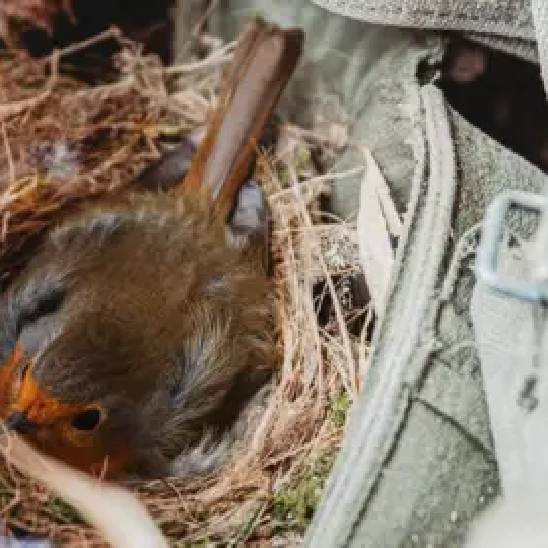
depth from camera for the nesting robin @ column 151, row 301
19.2 in
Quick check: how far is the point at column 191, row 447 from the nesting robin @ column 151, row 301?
1.5 in
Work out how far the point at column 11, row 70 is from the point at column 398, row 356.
6.9 in
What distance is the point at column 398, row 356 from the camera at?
15.9 in
